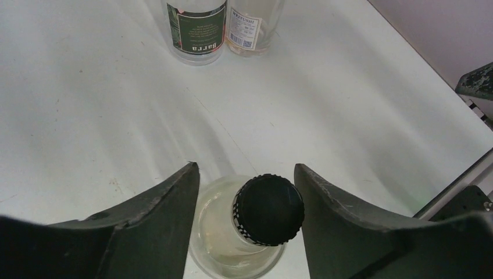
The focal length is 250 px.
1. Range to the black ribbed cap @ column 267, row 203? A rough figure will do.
10 cm
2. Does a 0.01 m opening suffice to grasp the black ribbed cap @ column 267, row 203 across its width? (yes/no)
No
